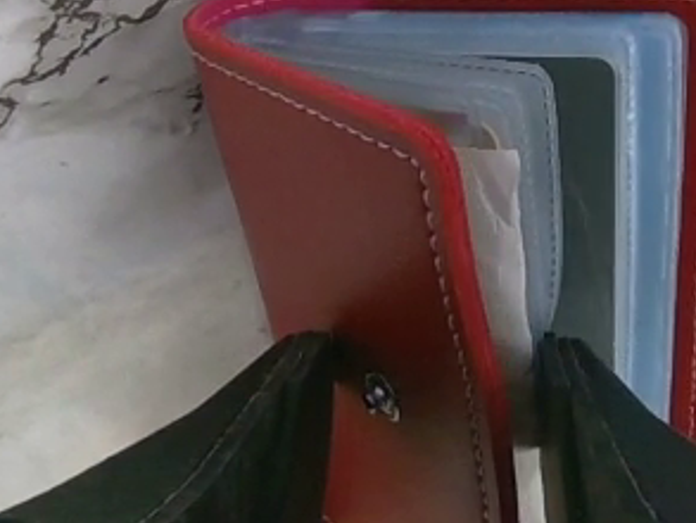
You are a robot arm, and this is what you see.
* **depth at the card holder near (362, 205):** 4.7 inches.
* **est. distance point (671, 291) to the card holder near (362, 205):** 2.5 inches.
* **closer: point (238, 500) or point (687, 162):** Point (238, 500).
